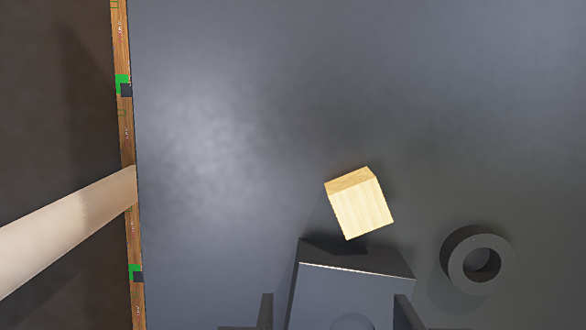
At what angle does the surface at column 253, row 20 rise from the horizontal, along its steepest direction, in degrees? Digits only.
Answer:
0
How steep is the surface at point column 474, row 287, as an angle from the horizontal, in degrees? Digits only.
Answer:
1
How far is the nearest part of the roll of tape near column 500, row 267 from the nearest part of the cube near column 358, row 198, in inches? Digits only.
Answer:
2.5
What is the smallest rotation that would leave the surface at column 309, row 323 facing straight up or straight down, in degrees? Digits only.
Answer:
0
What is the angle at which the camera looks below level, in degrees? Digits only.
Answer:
78
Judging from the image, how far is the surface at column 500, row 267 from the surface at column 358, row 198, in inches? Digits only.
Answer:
5.6
